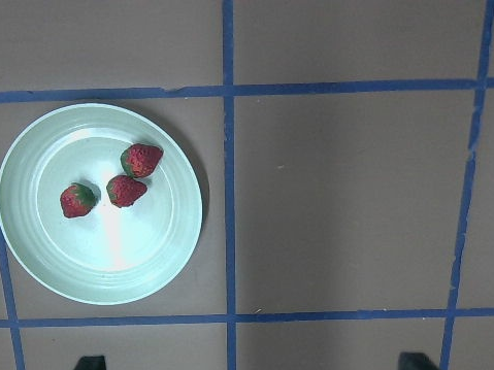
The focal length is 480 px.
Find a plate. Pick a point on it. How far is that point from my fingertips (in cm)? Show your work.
Where the fingertips would meet: pixel (251, 363), depth ≈ 15.9 cm
Plate: pixel (106, 259), depth ≈ 50.2 cm
Forward = object depth - fingertip depth = 50.2 - 15.9 = 34.3 cm
Right of the fingertips ≈ -12.6 cm
Down from the fingertips ≈ -2.5 cm
Straight-line distance = √(forward² + right² + down²) = √(34.3² + (-12.6)² + (-2.5)²) = 36.6 cm
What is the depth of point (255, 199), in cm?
48.9
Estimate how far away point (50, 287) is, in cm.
48.8
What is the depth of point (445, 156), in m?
0.476
